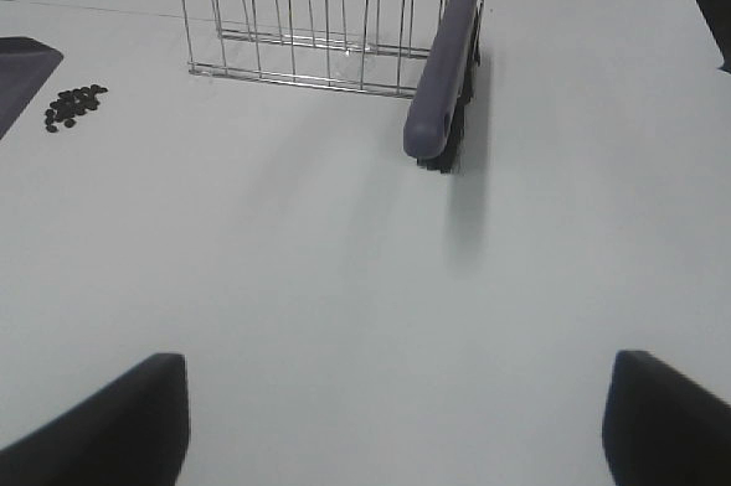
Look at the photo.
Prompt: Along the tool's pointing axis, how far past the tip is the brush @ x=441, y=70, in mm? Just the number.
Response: 365

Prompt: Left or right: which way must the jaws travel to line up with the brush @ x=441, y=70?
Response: right

